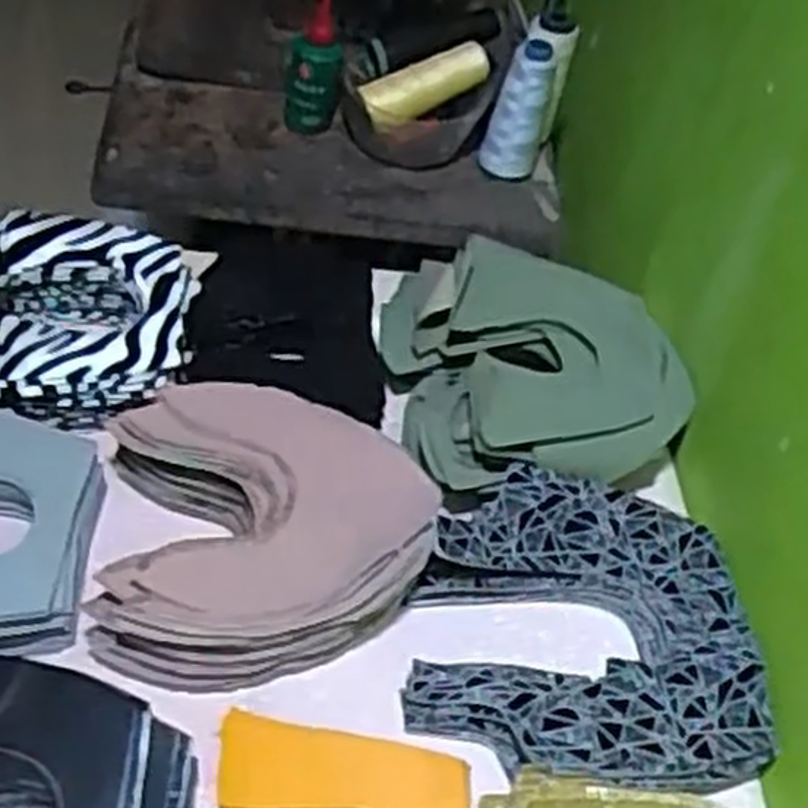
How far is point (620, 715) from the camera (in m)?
0.631
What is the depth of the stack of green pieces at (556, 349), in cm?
75.7
